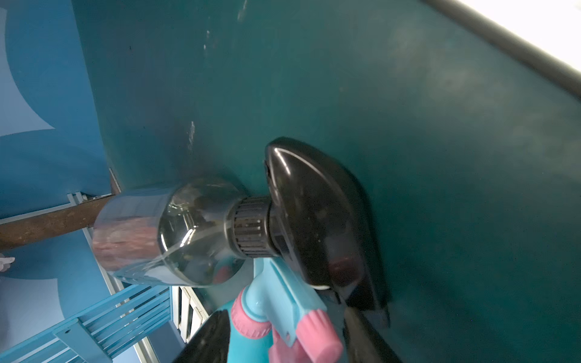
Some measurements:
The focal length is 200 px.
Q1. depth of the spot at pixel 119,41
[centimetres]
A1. 21.9

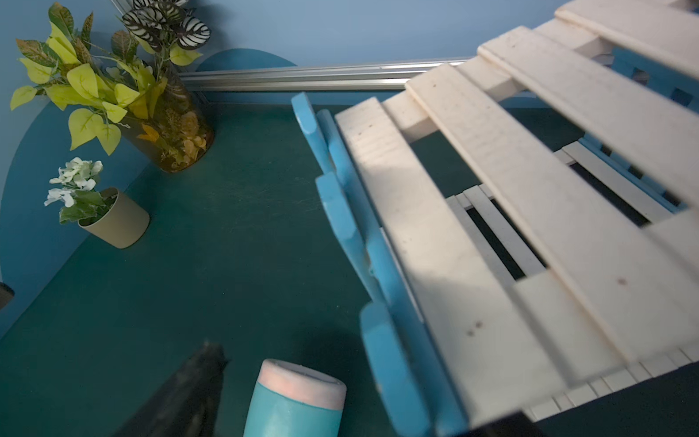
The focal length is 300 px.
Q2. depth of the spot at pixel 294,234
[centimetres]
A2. 44.5

